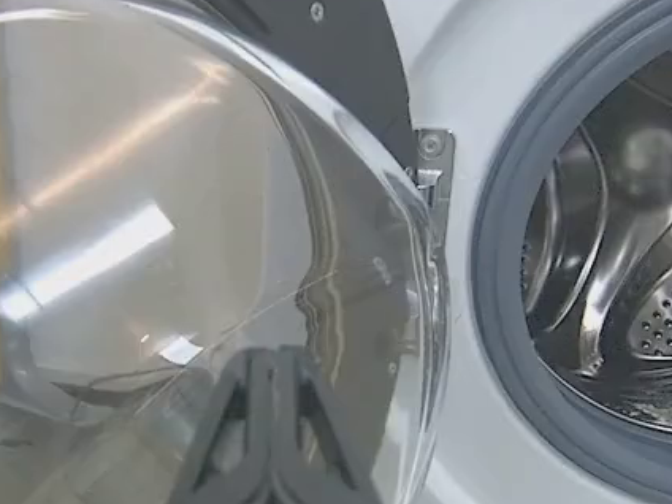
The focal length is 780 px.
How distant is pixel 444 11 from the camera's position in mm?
432

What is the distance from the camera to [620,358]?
2.827 ft

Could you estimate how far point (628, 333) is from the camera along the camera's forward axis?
33.56 inches

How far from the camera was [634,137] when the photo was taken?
808 millimetres

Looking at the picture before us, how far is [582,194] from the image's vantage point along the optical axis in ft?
2.698

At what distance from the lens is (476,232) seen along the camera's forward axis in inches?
18.85

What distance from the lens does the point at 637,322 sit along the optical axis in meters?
0.845

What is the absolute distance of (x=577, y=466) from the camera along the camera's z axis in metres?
0.510
